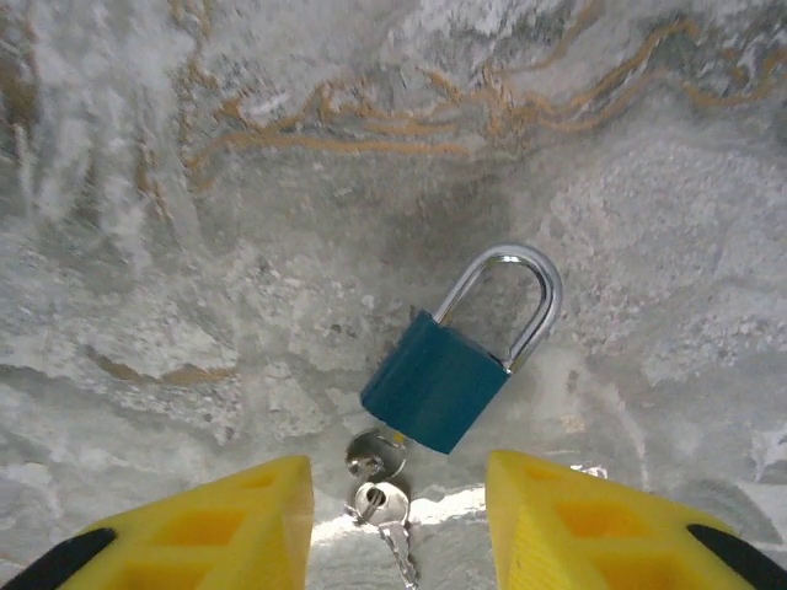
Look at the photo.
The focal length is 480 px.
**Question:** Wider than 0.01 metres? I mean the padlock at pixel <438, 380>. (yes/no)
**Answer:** yes

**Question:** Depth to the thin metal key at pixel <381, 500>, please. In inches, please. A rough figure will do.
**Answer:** 5 inches

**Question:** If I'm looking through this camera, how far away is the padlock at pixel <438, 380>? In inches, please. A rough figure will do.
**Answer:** 4 inches

